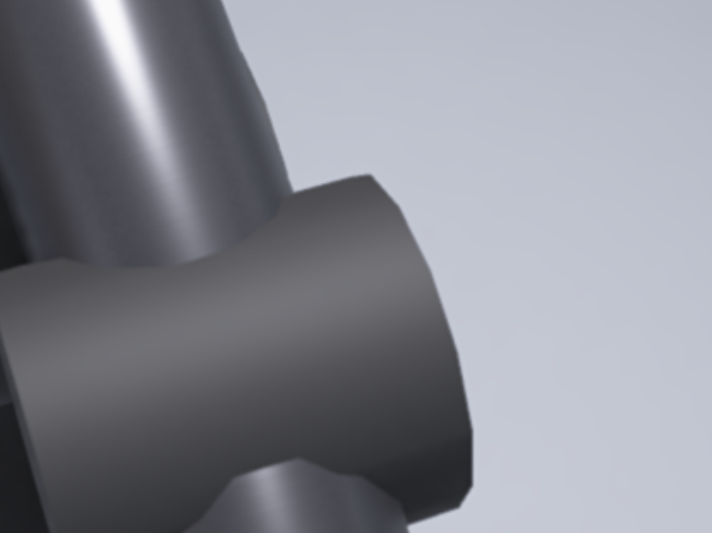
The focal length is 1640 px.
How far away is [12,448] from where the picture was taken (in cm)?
60.5

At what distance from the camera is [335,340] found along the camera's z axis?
0.38 meters

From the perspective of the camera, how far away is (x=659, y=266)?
0.71m

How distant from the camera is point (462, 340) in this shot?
680 millimetres

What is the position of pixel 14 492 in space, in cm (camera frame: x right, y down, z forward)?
(-12.2, 8.1, 59.5)

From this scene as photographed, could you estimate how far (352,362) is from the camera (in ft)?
1.23

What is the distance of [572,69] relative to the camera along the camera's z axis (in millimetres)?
771

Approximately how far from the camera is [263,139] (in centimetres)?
40.8

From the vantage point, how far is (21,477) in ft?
1.96

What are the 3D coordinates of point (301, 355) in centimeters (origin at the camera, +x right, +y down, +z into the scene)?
(-1.2, 2.0, 37.3)

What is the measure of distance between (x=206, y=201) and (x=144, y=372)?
0.150 feet

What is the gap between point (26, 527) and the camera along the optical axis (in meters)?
0.59

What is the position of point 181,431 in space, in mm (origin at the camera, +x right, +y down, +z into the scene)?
(-39, 36, 365)
